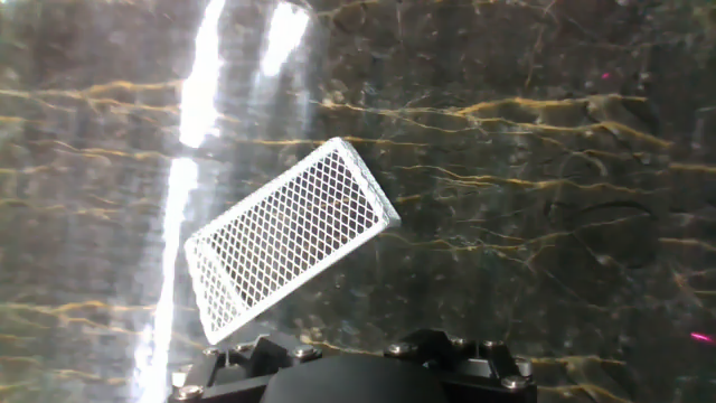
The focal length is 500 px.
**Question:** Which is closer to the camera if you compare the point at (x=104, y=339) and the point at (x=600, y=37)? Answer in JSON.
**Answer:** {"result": "point at (x=600, y=37)"}

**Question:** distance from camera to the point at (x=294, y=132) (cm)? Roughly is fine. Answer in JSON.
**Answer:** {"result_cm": 32}

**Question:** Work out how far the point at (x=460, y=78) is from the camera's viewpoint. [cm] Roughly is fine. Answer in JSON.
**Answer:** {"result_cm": 30}

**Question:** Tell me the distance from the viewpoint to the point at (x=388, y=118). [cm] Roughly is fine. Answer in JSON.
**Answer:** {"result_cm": 31}

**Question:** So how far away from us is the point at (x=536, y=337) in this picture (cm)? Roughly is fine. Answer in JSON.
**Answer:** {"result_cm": 29}

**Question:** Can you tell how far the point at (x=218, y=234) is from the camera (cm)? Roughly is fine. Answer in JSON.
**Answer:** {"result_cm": 32}

